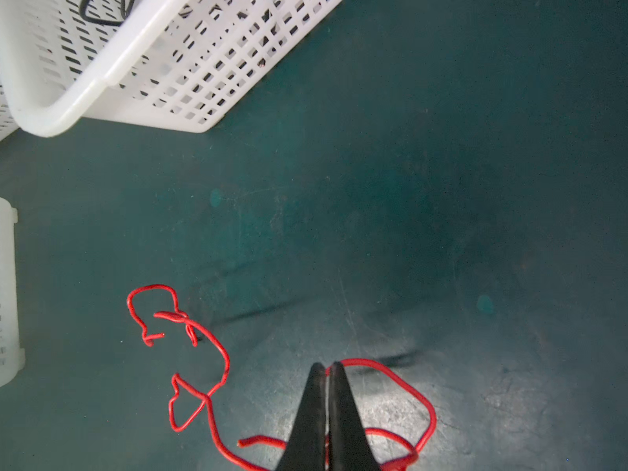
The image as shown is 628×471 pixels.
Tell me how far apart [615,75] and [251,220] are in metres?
0.236

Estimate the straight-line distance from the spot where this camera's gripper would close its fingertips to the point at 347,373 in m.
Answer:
0.090

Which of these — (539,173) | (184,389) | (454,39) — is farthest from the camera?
(184,389)

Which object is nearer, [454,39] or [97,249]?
[454,39]

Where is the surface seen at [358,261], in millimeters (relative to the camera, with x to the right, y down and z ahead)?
(31, 16, 177)

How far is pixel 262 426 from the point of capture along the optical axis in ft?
0.643

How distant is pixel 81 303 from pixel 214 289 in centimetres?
16.6

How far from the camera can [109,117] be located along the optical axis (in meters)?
0.160

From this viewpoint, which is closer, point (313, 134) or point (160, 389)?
point (313, 134)

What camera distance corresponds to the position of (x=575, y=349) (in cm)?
13.1

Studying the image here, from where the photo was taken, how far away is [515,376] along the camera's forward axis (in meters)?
0.140

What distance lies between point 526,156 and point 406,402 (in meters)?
0.153

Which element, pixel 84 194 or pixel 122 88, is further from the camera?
pixel 84 194

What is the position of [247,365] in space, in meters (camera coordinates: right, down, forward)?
(-0.049, 0.091, 0.204)

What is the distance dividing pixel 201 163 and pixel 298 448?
22.5cm

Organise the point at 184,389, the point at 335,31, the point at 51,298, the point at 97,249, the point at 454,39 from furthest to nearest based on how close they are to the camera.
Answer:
the point at 51,298 > the point at 97,249 > the point at 184,389 > the point at 335,31 > the point at 454,39

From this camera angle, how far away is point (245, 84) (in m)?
0.203

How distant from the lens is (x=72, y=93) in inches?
5.08

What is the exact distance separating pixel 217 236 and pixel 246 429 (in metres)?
0.138

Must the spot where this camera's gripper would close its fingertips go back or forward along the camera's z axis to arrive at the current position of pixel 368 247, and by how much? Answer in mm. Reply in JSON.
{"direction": "forward", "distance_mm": 80}

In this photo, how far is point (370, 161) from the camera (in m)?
0.179

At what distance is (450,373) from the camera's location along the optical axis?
15.2 cm

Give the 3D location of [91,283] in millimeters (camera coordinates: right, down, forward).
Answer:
(-220, 45, 278)

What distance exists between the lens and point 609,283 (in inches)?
5.00

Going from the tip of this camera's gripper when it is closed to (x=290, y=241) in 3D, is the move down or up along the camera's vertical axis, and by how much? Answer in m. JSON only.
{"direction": "up", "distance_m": 0.044}

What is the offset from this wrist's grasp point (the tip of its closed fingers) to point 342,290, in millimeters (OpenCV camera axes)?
(16, -13, 84)

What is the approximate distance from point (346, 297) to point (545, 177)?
0.133 meters
